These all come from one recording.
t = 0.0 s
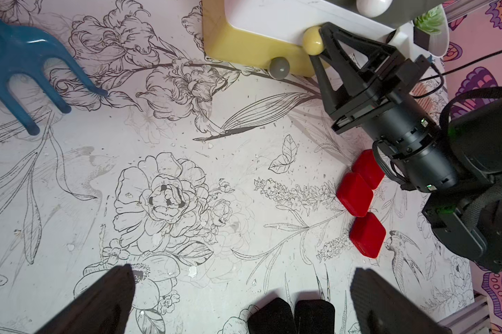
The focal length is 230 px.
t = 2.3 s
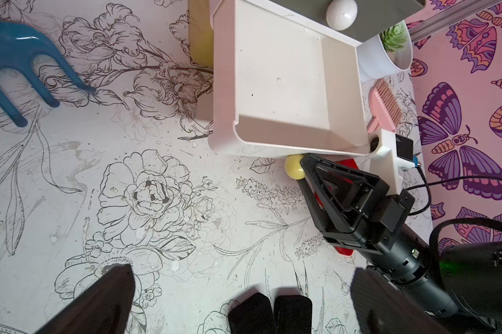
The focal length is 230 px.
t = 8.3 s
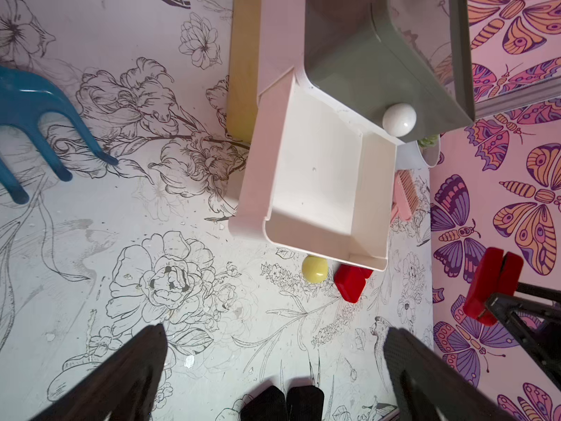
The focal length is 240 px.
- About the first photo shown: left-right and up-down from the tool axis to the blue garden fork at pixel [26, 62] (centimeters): 21.1 to the left, 5.5 up
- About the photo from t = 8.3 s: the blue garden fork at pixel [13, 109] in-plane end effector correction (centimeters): 21.1 to the left, 6.8 up
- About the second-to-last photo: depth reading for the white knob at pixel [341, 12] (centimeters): 22.6
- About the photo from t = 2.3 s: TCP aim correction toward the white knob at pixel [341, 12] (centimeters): 9.4 to the right, 9.5 up
